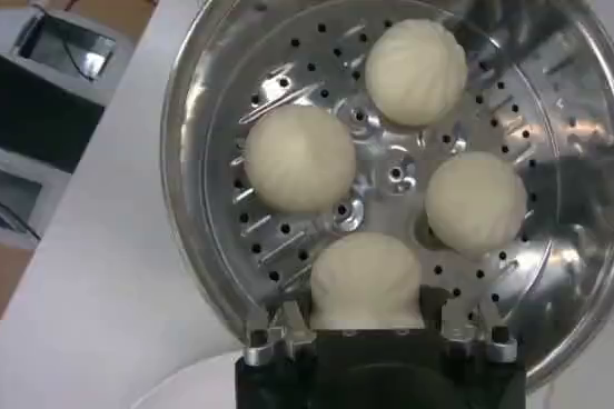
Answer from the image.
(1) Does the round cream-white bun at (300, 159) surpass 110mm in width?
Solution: no
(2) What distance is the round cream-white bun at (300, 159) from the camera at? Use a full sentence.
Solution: The round cream-white bun at (300, 159) lies at roughly 22.3cm from the camera.
